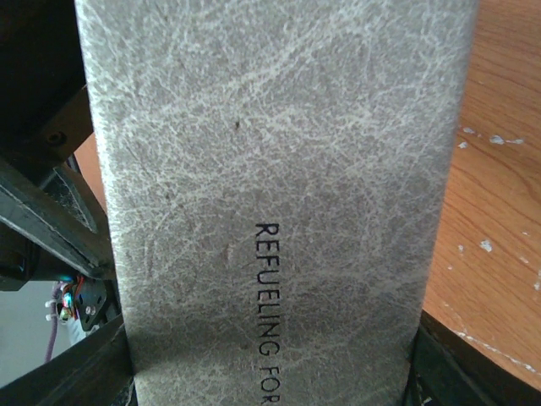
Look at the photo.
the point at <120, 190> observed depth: 2.3 inches.
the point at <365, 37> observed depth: 2.1 inches.
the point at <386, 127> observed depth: 2.3 inches.
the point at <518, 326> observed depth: 6.3 inches.
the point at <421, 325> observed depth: 3.0 inches.
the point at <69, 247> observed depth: 3.7 inches.
